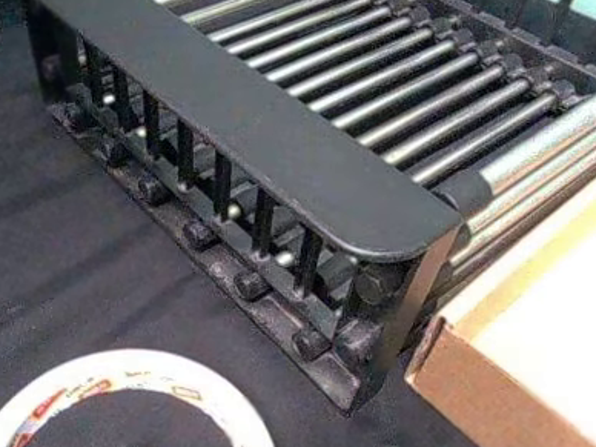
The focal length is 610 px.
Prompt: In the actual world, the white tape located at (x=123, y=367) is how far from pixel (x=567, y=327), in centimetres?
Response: 16.7

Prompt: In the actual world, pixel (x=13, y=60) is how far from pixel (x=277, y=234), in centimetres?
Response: 20.4

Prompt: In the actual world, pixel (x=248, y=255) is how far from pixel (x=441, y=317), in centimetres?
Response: 7.2

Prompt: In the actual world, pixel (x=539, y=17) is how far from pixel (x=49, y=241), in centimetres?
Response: 34.6

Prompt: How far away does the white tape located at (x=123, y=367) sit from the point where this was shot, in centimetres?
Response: 19.3

